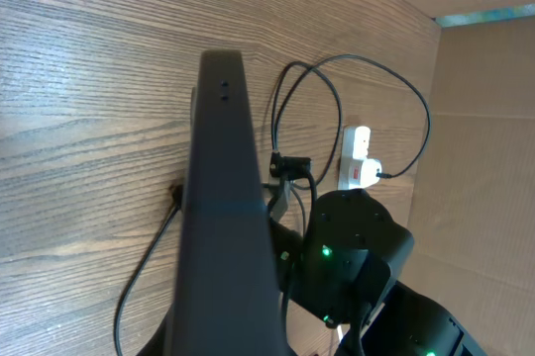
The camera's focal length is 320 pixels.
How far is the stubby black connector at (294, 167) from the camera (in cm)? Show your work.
Actual size: about 4.1 cm
Opposite edges: (271, 163), (310, 170)
Size in the image = sqrt((310 - 271)^2 + (170 - 163)^2) = 40 px
Depth = focal length * actual size / size in the image = 320 * 4.1 / 40 = 32.8 cm
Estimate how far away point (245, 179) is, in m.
0.07
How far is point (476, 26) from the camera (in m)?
0.76
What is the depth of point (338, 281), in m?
0.25
